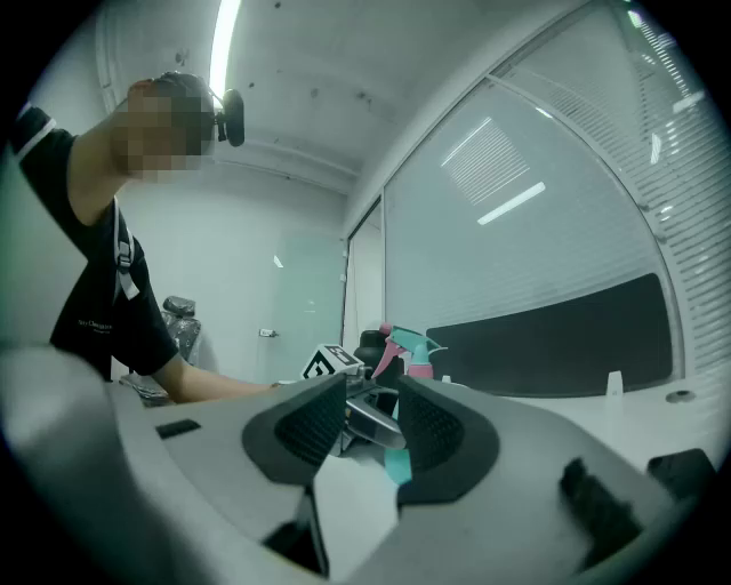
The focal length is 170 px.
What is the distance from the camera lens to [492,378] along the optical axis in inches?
17.36

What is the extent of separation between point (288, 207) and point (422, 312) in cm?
219.3

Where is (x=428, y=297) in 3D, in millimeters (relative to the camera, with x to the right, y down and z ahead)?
(306, 36, 836)

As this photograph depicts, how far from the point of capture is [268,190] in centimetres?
200.4

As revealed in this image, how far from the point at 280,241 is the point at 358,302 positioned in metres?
1.189

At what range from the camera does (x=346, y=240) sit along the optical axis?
2219 millimetres

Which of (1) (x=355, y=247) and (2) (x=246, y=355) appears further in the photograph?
(1) (x=355, y=247)

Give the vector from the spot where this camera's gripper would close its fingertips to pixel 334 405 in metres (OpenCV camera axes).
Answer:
(-0.013, 0.016, -0.015)

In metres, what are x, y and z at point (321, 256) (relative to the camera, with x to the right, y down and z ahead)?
(-0.574, -0.422, 2.073)

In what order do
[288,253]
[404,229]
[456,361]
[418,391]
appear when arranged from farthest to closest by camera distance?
[288,253]
[404,229]
[456,361]
[418,391]

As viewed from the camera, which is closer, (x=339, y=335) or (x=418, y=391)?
(x=418, y=391)

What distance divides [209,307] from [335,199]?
220.6 centimetres

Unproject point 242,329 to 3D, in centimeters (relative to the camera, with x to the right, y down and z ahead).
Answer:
(-128.1, 40.1, 151.9)

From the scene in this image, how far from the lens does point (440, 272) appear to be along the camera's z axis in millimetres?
797

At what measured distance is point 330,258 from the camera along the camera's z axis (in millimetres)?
2116

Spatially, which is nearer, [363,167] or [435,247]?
[435,247]

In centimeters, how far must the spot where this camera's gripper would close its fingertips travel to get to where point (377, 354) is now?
36.8

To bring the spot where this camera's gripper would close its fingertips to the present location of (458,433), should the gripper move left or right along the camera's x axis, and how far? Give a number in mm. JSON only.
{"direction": "right", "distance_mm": 42}

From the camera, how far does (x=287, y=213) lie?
204.1cm

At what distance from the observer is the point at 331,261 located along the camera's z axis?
211.1cm

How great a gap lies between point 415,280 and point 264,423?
0.953 meters

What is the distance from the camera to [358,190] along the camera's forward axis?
2201 millimetres

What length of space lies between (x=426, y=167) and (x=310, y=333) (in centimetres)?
184.1

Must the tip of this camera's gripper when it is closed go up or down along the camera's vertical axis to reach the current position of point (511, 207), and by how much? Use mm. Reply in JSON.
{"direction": "up", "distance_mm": 373}

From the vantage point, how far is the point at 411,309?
925mm

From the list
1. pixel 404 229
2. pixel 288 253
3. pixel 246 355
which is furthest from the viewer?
pixel 288 253

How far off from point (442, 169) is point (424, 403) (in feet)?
3.915
